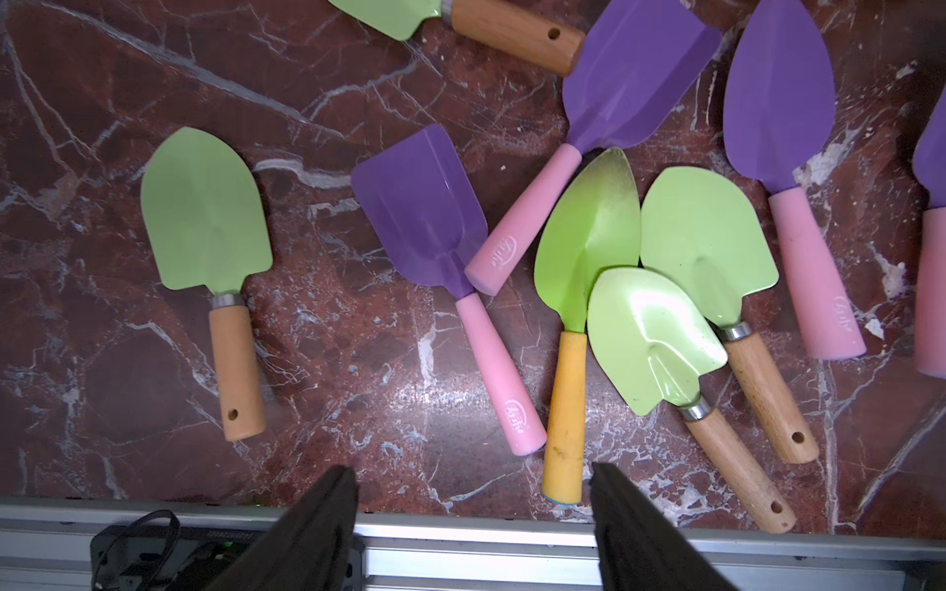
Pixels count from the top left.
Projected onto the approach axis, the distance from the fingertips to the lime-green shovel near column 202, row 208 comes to 0.16 metres.
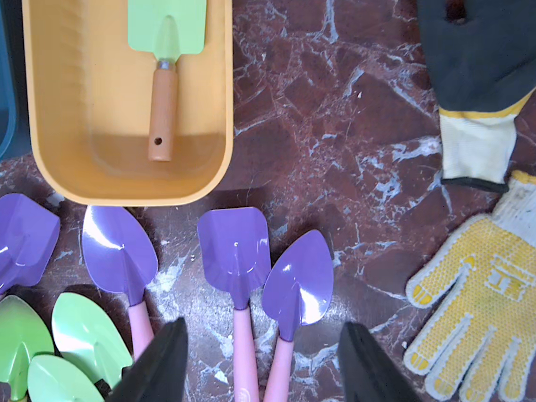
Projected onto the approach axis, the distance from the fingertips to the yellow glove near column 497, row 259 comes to 0.19 metres.
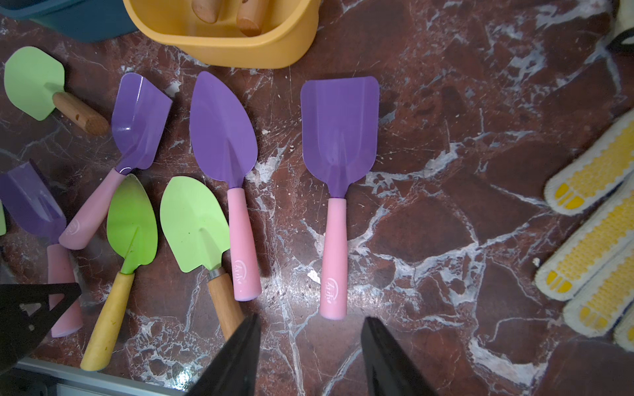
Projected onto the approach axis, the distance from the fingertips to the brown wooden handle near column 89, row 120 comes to 0.18 metres.
